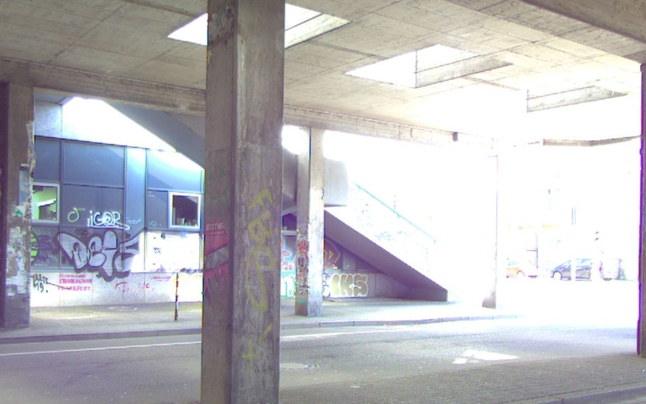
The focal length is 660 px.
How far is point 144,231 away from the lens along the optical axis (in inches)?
675

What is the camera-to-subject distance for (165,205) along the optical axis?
57.5ft

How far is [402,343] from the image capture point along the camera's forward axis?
1099 centimetres

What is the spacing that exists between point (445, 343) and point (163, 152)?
32.2ft

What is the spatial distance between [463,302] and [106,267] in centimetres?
1050

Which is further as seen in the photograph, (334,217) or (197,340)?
(334,217)

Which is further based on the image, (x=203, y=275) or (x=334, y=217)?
(x=334, y=217)

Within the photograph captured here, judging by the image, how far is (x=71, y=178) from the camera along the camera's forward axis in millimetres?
15957

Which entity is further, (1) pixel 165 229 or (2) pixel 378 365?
(1) pixel 165 229

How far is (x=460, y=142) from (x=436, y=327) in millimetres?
7414

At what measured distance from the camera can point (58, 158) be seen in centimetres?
1574

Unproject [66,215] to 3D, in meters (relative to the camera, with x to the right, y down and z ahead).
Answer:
(-6.48, 0.29, 15.86)

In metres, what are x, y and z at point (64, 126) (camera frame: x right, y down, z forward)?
(-6.48, -1.85, 15.87)

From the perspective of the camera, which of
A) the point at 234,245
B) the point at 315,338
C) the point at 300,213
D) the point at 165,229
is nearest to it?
the point at 234,245

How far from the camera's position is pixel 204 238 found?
5395 mm

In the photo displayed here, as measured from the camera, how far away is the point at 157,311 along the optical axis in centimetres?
1446

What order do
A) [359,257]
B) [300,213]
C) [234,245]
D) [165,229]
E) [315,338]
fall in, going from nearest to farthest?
1. [234,245]
2. [315,338]
3. [300,213]
4. [165,229]
5. [359,257]

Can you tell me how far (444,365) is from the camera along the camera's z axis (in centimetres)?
816

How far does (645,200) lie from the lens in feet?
32.7

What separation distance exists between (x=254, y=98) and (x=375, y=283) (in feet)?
57.7

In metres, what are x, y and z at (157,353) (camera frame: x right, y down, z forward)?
(-2.38, 2.08, 9.08)

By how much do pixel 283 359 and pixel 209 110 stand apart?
4391 mm

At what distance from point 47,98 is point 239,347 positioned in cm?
1270
